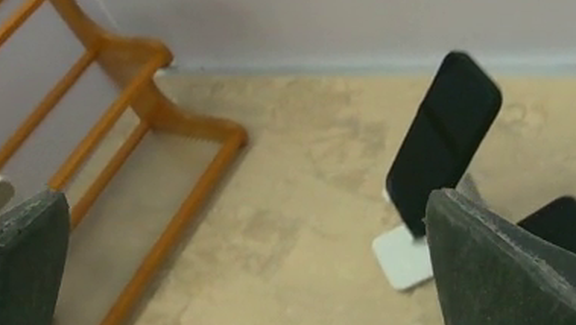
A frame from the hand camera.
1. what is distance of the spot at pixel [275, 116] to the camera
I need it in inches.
33.4 inches
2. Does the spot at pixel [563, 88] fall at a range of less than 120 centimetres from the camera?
Yes
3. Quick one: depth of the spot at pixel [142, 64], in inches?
30.2 inches
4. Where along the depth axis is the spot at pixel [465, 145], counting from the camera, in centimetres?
51.6 centimetres
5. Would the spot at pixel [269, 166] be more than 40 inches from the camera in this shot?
No
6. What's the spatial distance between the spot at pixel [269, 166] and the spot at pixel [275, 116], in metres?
0.085 metres
